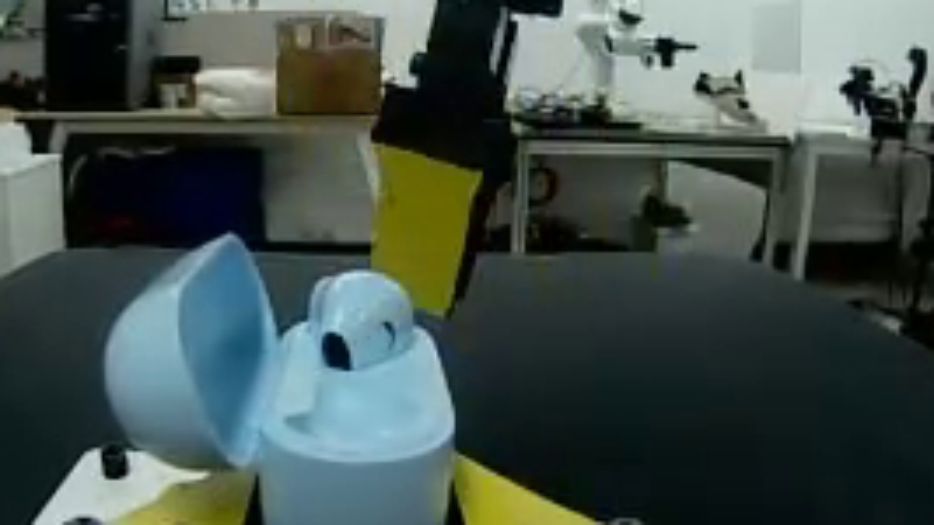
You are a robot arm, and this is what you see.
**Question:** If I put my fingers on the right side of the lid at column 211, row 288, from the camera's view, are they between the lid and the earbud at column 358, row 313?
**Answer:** yes

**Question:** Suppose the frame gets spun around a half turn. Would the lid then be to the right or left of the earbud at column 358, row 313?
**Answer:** right

